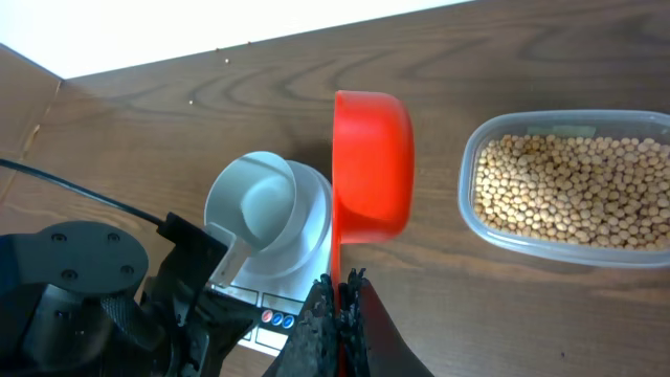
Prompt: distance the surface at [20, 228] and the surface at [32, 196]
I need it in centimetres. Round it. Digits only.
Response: 7

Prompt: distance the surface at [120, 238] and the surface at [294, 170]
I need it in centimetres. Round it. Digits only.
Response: 22

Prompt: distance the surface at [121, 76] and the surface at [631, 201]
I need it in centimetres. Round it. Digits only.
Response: 89

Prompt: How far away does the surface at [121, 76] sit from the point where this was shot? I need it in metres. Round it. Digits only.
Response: 0.75

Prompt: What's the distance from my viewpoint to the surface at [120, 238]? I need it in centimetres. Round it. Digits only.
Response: 20

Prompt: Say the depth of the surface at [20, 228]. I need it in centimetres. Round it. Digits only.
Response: 70

